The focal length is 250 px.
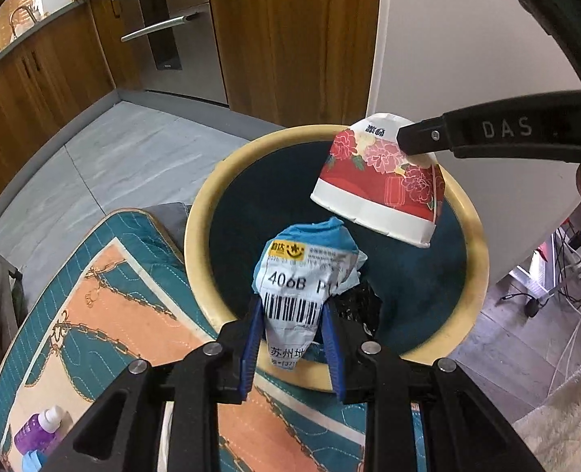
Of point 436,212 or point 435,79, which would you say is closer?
point 436,212

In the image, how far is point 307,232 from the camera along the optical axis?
0.111 meters

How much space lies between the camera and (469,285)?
6.06 inches

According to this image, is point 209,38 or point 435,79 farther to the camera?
point 209,38

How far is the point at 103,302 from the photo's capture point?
0.591ft

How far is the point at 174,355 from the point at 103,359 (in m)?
0.079

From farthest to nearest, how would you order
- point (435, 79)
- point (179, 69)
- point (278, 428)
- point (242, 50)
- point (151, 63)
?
point (151, 63) → point (179, 69) → point (242, 50) → point (435, 79) → point (278, 428)

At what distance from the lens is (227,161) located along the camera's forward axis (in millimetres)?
232

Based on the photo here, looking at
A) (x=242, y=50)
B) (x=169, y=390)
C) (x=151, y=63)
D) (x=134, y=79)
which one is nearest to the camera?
(x=169, y=390)

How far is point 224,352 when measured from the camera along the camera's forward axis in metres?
0.074

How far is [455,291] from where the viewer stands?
0.167 m

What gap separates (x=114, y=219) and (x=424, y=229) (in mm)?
307

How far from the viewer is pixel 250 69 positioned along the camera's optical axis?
0.472 meters

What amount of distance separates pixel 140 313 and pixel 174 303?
0.117 ft

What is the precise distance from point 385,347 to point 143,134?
104.2cm

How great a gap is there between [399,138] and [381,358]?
0.426 ft

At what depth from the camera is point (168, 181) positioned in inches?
24.24

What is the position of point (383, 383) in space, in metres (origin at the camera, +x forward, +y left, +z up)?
(0.059, -0.027, -0.042)

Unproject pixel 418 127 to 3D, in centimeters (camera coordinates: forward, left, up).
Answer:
(11.9, -7.2, 6.2)

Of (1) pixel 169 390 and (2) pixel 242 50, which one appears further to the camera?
(2) pixel 242 50

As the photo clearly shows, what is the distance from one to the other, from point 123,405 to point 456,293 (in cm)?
21.5

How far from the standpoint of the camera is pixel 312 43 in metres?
0.346

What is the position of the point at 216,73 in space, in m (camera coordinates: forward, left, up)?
(0.538, 0.194, 0.432)
